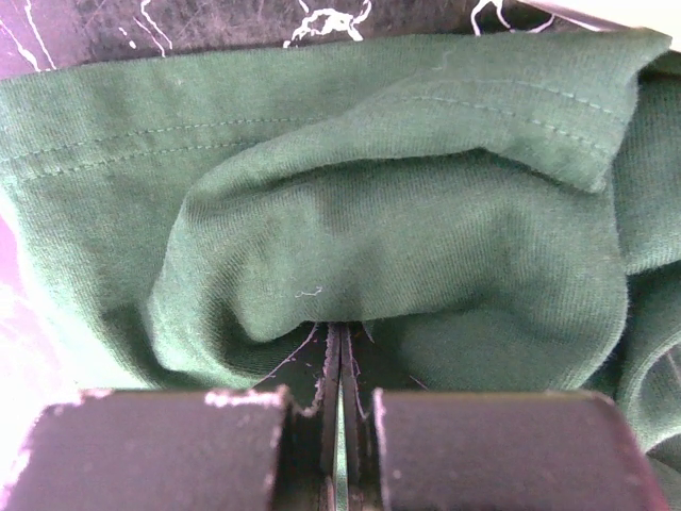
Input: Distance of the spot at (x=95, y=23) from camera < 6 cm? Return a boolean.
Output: False
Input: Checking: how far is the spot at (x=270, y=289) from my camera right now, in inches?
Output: Depth: 4.5 in.
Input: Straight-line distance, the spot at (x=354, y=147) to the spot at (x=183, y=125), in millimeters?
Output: Looks like 50 mm.
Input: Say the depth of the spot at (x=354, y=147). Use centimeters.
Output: Somewhere near 9.8 cm.
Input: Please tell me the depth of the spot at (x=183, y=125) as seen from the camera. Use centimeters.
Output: Roughly 11.4 cm from the viewpoint.
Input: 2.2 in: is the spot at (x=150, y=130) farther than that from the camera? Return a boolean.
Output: True
